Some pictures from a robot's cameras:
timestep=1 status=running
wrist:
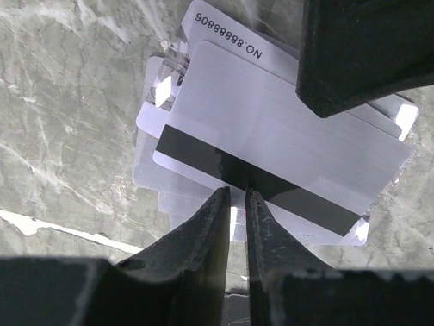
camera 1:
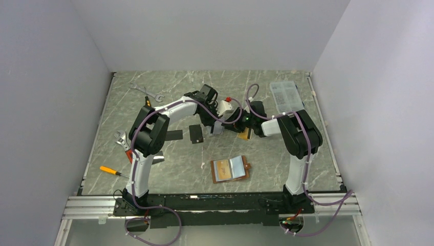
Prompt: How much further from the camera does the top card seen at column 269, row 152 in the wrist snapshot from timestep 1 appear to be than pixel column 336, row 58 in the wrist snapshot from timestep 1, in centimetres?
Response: I'd say 5.5 cm.

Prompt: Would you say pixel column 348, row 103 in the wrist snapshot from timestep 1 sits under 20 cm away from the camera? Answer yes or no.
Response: Yes.

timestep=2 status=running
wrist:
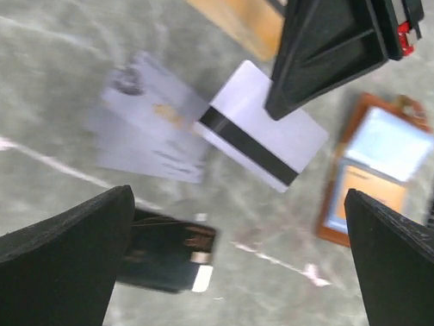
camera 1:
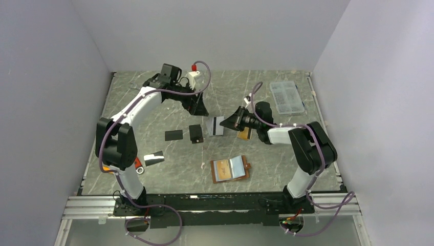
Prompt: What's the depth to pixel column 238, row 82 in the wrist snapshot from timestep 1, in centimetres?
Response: The camera is 13.4 cm from pixel column 238, row 82 in the wrist snapshot from timestep 1.

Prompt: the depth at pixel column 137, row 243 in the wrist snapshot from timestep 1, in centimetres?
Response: 17.3 cm from the camera.

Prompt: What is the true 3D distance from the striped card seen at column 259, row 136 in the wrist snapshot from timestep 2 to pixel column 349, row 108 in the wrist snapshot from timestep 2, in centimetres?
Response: About 19.3 cm.

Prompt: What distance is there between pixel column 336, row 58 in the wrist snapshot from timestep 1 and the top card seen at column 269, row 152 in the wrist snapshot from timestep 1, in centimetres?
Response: Looks like 5.9 cm.

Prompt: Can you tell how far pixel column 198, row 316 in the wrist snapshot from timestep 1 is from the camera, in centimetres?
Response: It's 6.9 cm away.

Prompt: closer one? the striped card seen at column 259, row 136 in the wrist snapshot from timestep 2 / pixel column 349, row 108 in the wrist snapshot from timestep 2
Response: That's the striped card seen at column 259, row 136 in the wrist snapshot from timestep 2.

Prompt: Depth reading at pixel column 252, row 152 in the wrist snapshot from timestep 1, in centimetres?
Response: Estimated at 14.4 cm.

